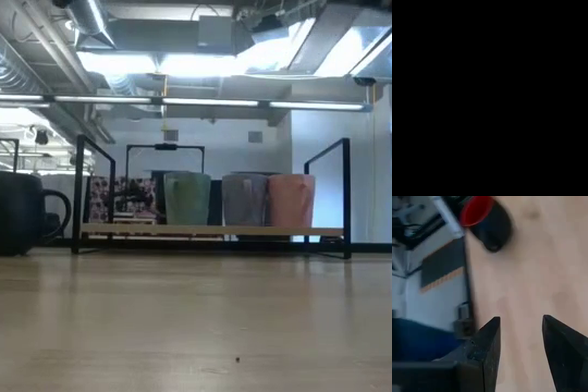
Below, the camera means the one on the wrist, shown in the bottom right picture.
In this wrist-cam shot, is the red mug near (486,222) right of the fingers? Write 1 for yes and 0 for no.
0
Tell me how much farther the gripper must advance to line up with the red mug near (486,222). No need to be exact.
approximately 31 cm
